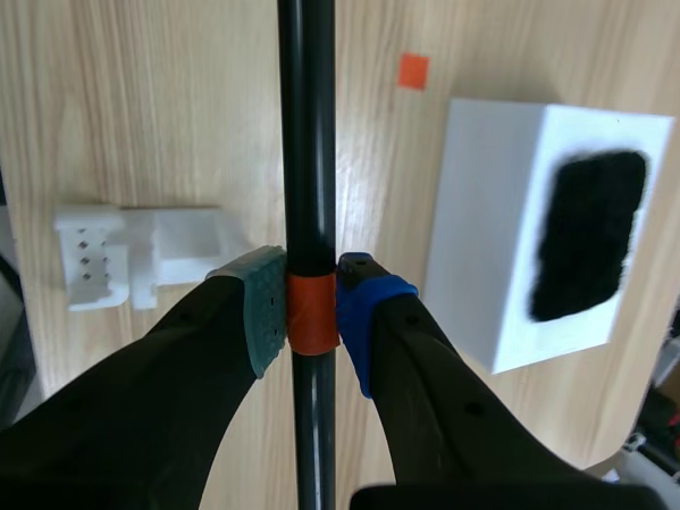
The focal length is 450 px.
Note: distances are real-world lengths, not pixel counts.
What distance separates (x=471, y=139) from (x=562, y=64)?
4.38 inches

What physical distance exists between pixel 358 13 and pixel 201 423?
22.4 cm

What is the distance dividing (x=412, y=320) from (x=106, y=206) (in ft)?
0.585

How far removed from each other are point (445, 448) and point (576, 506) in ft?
0.068

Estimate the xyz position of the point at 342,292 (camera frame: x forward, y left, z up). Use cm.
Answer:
(11.5, -0.1, -1.0)

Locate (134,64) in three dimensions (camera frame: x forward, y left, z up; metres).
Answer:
(0.203, 0.093, 0.087)

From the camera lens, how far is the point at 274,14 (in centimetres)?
21.9

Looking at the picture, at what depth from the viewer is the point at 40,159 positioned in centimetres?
20.1

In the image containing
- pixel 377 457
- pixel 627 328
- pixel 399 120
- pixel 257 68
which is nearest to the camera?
pixel 257 68

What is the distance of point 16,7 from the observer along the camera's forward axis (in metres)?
0.180

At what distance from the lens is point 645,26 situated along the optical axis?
0.323 metres

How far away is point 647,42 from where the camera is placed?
330mm

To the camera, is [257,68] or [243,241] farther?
[243,241]

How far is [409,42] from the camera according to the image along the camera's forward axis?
252 mm

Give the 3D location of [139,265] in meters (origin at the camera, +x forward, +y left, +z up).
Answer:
(0.183, 0.082, -0.004)

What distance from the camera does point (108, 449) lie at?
58 millimetres

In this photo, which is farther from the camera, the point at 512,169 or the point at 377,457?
the point at 377,457

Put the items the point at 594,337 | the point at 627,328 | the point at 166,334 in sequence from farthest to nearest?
1. the point at 627,328
2. the point at 594,337
3. the point at 166,334

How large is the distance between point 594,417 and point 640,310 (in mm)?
134

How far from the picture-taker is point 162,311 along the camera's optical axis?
24.7 centimetres

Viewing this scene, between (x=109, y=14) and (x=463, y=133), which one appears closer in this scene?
(x=109, y=14)

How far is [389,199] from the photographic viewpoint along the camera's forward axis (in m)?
0.283

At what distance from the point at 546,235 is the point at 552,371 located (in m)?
0.246
